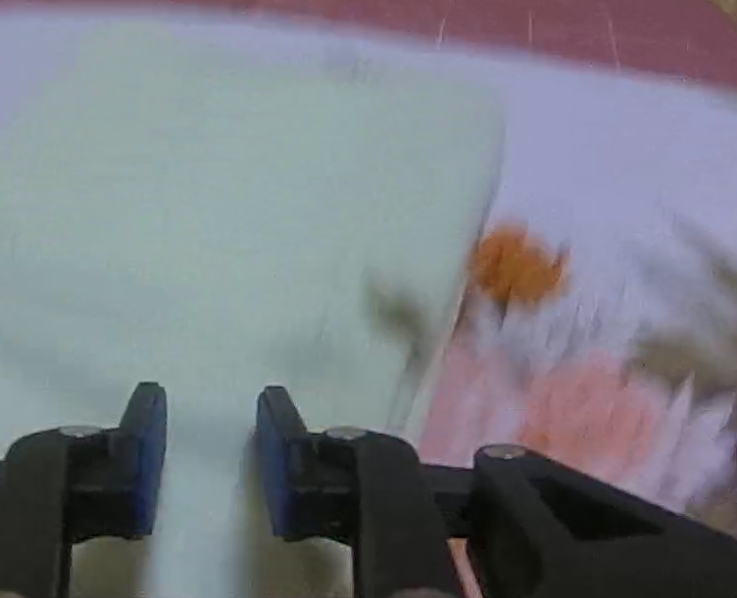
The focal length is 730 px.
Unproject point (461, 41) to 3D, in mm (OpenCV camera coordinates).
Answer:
(147, -375, 1040)

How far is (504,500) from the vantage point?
8.6 cm

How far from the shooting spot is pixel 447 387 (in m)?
0.215

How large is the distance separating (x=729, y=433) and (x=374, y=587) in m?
0.181

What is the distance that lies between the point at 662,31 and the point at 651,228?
41.77 inches

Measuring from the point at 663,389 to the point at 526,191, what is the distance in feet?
0.348

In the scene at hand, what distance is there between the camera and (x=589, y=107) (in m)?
0.350

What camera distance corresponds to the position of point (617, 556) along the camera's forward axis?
70mm

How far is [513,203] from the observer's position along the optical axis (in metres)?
0.285

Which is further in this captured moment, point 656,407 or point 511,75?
point 511,75

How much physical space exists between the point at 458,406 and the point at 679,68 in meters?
1.038

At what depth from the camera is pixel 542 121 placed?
1.100ft

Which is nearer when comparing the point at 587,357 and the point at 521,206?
the point at 587,357

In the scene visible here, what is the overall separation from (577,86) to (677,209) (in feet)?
0.362

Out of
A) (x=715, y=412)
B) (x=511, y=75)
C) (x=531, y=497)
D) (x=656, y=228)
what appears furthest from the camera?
(x=511, y=75)

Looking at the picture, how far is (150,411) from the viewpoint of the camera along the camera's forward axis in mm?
115

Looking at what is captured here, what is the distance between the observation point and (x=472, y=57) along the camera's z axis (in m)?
0.385

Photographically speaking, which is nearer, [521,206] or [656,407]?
[656,407]

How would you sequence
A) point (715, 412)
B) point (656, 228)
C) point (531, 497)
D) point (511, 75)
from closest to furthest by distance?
point (531, 497) → point (715, 412) → point (656, 228) → point (511, 75)

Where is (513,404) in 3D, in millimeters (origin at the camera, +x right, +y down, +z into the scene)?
(43, 31, 212)

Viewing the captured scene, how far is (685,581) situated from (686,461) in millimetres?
148

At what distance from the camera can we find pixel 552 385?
218 mm

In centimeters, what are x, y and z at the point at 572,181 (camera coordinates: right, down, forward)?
(8.7, -4.7, 30.0)
